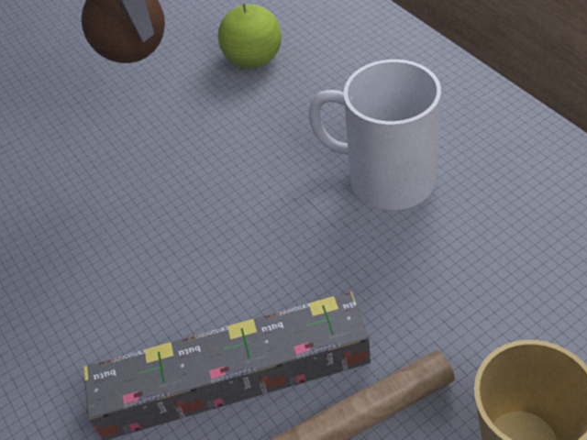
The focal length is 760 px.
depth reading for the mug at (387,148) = 59.7 centimeters
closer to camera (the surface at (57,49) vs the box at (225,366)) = the box at (225,366)
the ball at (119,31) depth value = 60.0 centimeters
